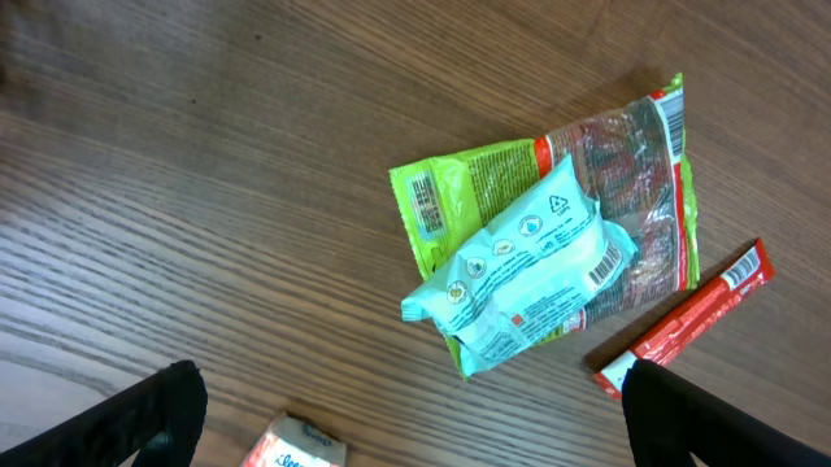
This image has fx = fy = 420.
> Which of the two, the green packet at 455,188 or the red packet at 658,345, is closer to the fingers of the gripper?
green packet
> Forward distance along the gripper's pointing direction, fingertips to the barcode at 736,274 (cm)?
18.1
> The barcode at 736,274: left or right of the hand?
right
